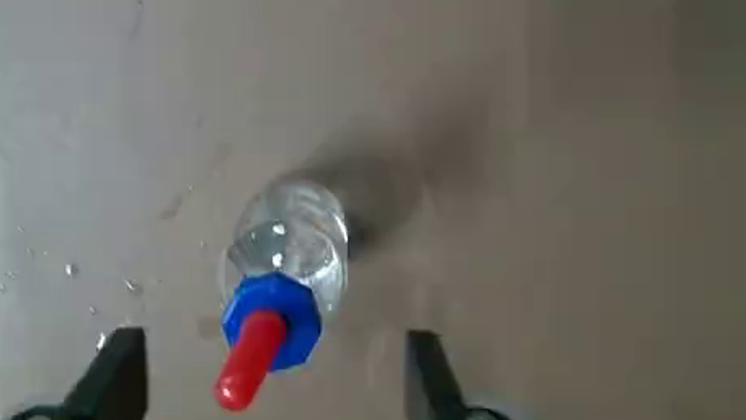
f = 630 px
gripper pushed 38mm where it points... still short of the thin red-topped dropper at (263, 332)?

yes

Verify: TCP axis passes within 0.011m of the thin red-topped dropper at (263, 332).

no

